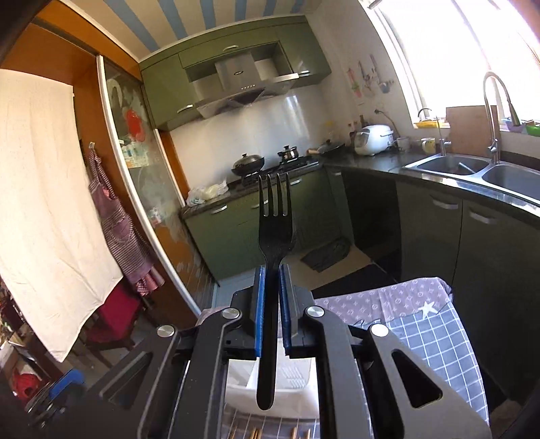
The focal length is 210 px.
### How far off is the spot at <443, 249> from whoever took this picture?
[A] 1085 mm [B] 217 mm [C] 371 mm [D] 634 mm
[D]

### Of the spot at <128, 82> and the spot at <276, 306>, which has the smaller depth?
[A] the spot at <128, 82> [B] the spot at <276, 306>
[B]

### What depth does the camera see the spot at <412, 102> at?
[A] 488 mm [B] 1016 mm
[B]

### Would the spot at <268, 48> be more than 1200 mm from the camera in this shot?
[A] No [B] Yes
[B]

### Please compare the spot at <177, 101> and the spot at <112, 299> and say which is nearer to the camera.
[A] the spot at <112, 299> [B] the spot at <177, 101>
[A]

